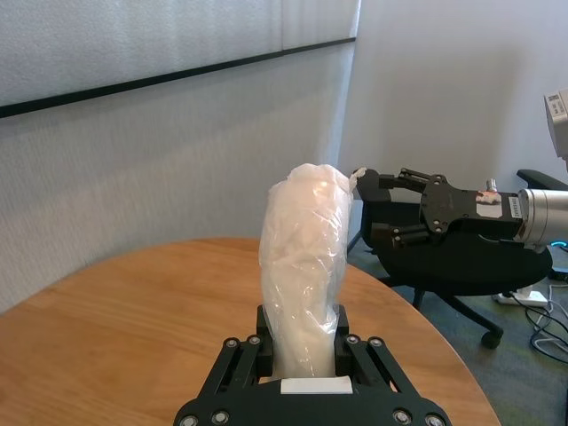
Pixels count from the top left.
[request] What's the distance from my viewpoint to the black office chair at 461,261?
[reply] Around 93.8 centimeters.
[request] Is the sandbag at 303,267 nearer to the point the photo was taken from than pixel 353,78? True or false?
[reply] true
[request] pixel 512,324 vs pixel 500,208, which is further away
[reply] Pixel 512,324 is the more distant one.
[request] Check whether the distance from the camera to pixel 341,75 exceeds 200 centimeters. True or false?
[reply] false
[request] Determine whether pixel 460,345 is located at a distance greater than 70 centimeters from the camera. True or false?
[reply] true
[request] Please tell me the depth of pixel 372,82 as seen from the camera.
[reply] 112.2 centimeters from the camera.
